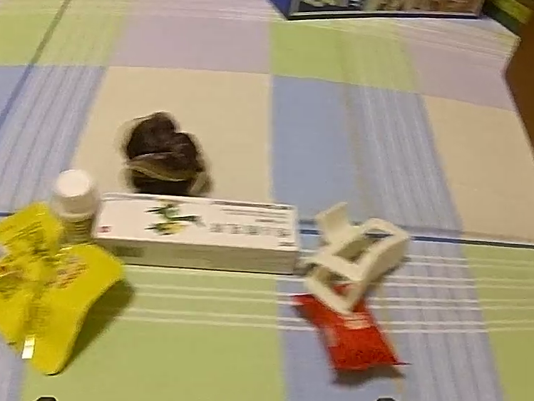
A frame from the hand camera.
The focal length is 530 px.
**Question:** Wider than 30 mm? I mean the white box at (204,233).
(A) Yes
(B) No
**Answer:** (A)

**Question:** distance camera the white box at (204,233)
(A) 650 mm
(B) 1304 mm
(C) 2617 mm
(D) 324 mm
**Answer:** (D)

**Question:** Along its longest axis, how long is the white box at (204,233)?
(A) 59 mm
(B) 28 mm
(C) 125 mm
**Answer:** (C)

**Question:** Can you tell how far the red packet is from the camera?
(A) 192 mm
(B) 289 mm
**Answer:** (B)

